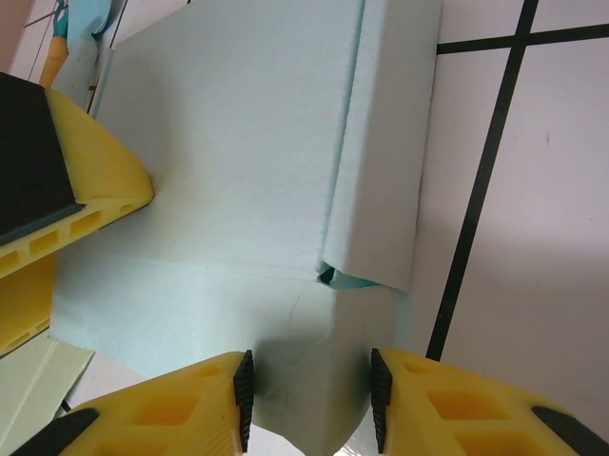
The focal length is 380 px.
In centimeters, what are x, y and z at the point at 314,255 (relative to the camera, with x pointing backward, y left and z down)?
(-8.6, -0.2, 0.5)

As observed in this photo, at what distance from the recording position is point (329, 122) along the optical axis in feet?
0.301

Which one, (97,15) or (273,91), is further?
(97,15)

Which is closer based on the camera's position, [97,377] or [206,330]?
[206,330]

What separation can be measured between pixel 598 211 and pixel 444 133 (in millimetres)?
46

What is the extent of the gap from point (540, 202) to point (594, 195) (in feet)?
0.036

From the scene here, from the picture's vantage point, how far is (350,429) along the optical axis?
89mm

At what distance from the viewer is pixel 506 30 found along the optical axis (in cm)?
11.2

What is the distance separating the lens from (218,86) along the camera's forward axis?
4.78 inches

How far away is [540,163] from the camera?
0.323 ft

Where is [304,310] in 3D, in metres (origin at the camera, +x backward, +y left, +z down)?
(-0.085, 0.000, 0.018)

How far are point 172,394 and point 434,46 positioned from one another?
121mm

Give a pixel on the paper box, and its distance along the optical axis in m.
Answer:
(238, 161), 0.108 m

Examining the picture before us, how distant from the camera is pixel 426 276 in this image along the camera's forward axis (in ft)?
0.359

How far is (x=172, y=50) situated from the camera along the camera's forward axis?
0.145 meters

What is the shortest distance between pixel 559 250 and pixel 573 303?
0.013m

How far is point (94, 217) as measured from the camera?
11.0cm

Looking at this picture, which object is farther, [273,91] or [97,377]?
[97,377]
